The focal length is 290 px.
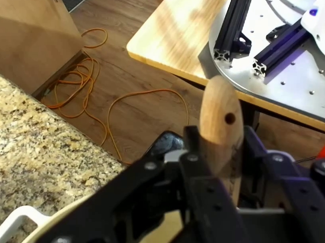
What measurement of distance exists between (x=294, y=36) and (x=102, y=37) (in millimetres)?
1597

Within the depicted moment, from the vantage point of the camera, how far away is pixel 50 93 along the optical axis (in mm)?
1685

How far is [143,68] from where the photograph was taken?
167.1 cm

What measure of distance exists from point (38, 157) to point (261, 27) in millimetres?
417

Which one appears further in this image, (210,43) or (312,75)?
(210,43)

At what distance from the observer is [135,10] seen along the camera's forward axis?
1.947 m

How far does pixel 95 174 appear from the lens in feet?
1.440

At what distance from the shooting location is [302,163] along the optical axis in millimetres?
1245

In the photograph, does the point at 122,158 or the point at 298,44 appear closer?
the point at 298,44

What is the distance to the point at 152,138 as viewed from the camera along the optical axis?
1423 mm

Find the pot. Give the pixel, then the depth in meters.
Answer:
[18,221], 0.248 meters

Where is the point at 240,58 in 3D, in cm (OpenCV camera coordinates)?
(12.1, -9.7, 44.9)

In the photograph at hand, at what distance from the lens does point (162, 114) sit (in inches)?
58.39

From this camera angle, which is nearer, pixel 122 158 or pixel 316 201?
pixel 316 201

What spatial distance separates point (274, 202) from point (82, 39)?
1.741 meters

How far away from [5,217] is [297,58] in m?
0.486

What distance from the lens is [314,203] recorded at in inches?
3.58

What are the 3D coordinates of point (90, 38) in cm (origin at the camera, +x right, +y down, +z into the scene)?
(-45.5, -52.9, 187.2)
